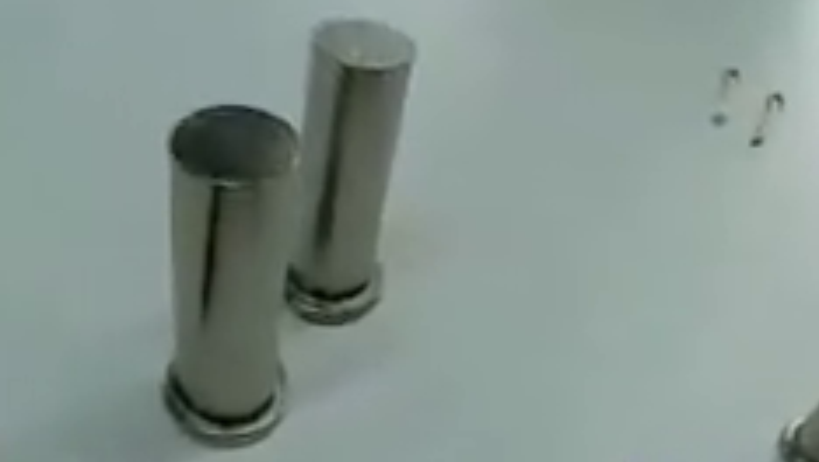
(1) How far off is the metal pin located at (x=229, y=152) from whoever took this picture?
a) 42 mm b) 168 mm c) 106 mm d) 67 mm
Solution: c)
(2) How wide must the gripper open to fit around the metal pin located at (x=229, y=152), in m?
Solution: 0.018 m
